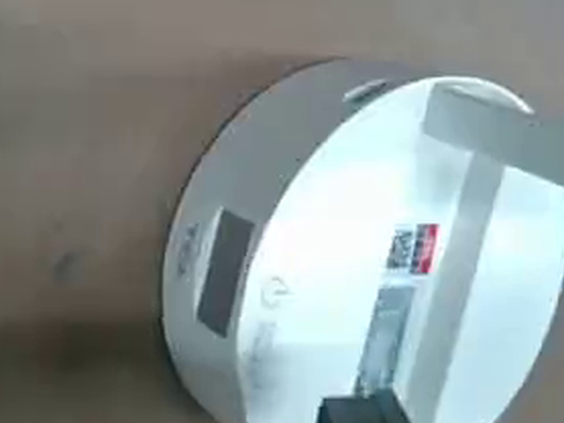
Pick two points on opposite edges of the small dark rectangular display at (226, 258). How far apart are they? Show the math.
Actual size: about 2.8 cm
Opposite edges: (210, 329), (237, 216)
Apparent size = sqrt((237 - 210)^2 + (329 - 216)^2) = 116 px
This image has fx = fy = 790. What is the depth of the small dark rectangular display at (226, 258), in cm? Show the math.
Distance = focal length * actual size / apparent size = 790 * 2.8 / 116 = 19.1 cm
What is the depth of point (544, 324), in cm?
23.3
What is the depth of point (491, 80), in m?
0.254
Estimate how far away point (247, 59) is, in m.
0.205
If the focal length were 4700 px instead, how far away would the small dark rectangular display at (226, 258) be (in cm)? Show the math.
Distance = focal length * actual size / apparent size = 4700 * 2.8 / 116 = 113.4 cm
